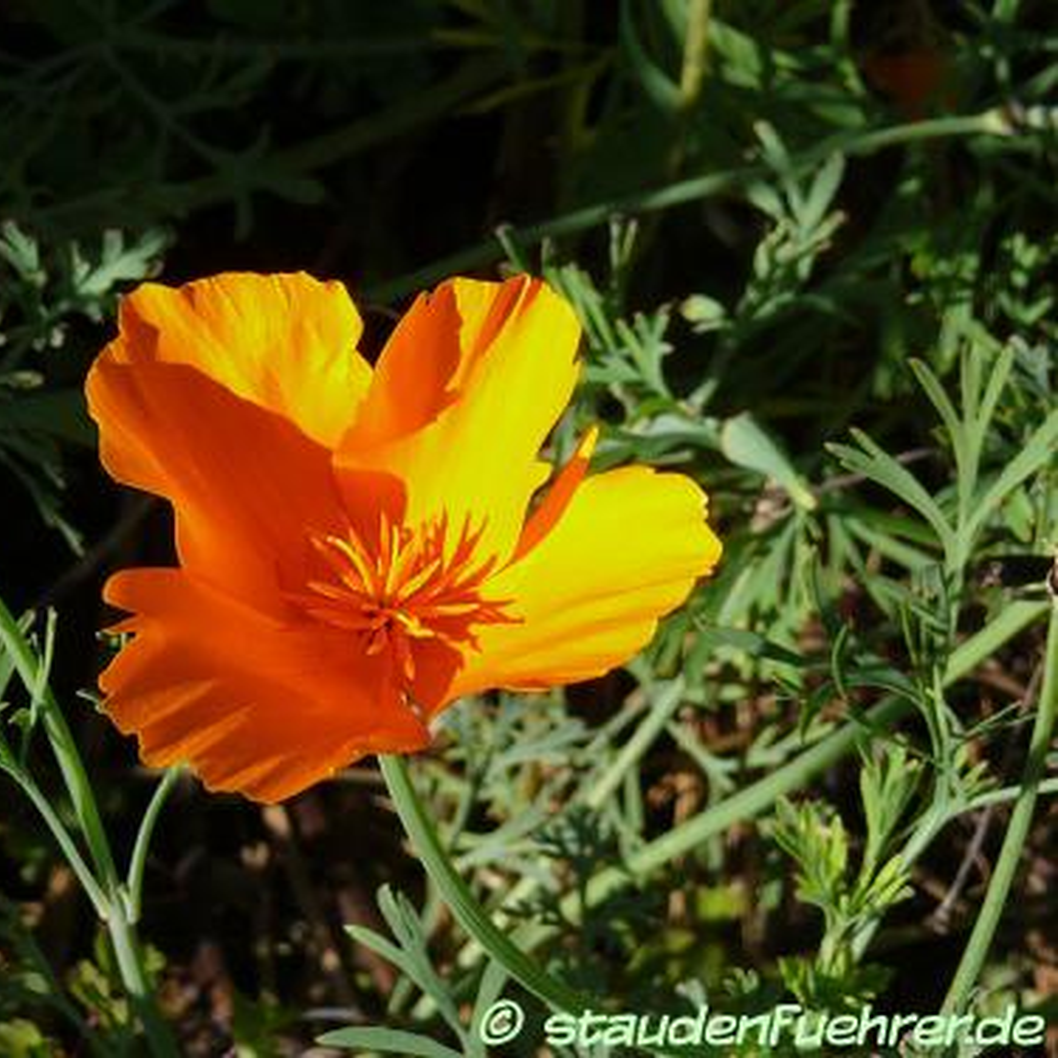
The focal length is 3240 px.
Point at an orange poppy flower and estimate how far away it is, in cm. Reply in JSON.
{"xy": [365, 523], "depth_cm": 34.4}
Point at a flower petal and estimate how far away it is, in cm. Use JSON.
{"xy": [232, 416], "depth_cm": 33.1}
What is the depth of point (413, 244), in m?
0.478
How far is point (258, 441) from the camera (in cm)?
33.4
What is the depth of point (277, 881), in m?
0.451
